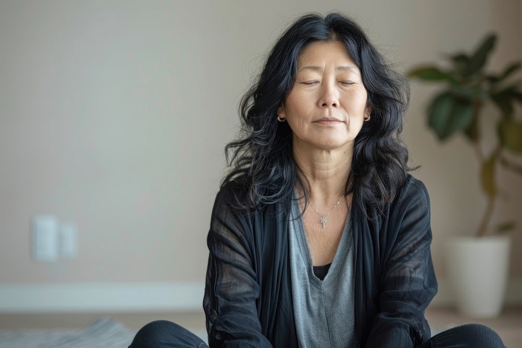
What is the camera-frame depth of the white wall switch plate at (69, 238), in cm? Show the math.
Edges: (69, 222), (69, 259)
Physical size parallel to the image plane: about 21.2 cm
Size in pixels = 259 - 222 = 37 px
Focal length: about 640 px
Depth = focal length * physical size / size in pixels = 640 * 21.2 / 37 = 366.7 cm
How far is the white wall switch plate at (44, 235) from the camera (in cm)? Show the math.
Edges: (44, 215), (44, 261)
Physical size parallel to the image plane: about 26.9 cm
Size in pixels = 261 - 215 = 46 px
Depth = focal length * physical size / size in pixels = 640 * 26.9 / 46 = 374.3 cm
